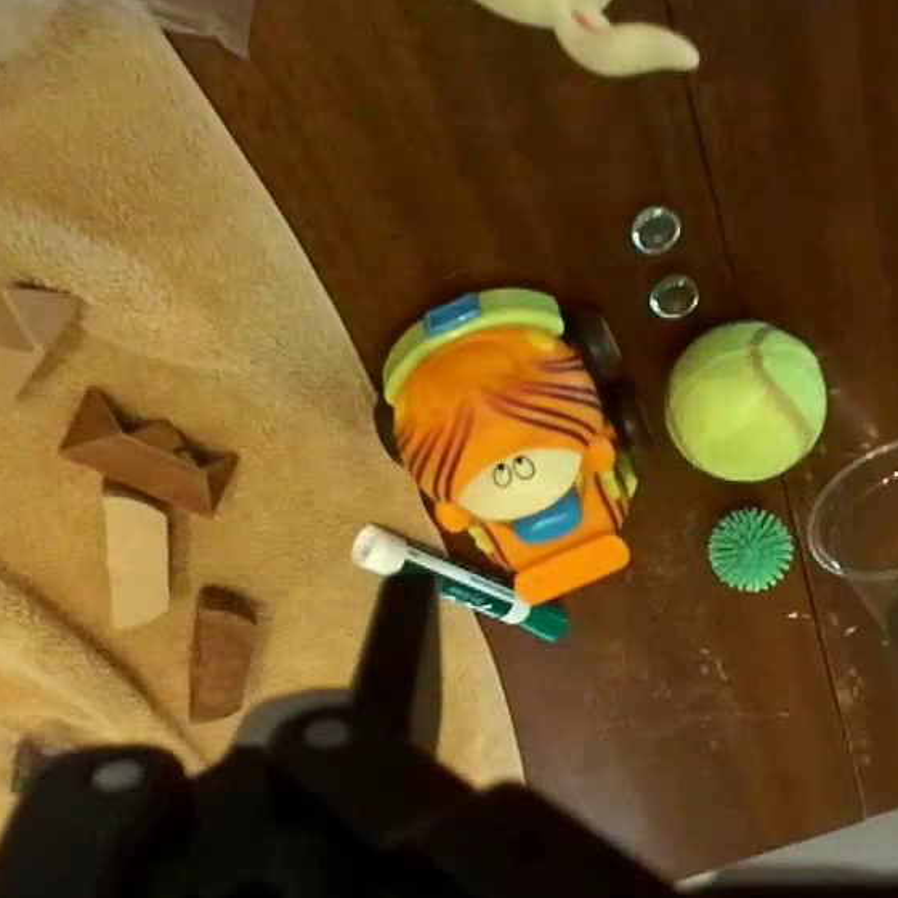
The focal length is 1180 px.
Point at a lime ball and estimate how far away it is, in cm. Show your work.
Location: (743, 403)
Endpoints: (666, 402), (826, 402)
Apparent span = 826 - 666 = 160 px
Physical span ≈ 6.1 cm
Depth = focal length · physical span / apparent span = 1180 · 6.1 / 160 = 45.0 cm
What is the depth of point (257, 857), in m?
0.112
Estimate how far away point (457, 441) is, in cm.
42.3
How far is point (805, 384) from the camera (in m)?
0.446
